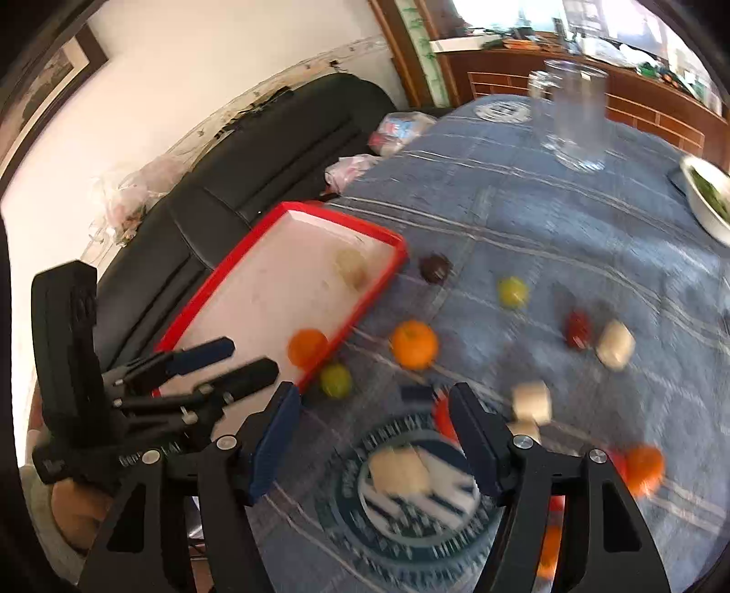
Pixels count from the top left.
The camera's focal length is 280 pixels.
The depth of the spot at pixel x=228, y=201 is 0.811 metres.
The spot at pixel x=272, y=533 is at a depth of 0.168 metres.
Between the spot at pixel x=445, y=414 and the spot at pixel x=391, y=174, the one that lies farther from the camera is the spot at pixel x=391, y=174.
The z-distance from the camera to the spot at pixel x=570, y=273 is 0.201 metres.
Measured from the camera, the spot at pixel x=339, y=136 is 0.946 metres away.
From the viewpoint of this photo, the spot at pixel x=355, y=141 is 0.982 metres away.
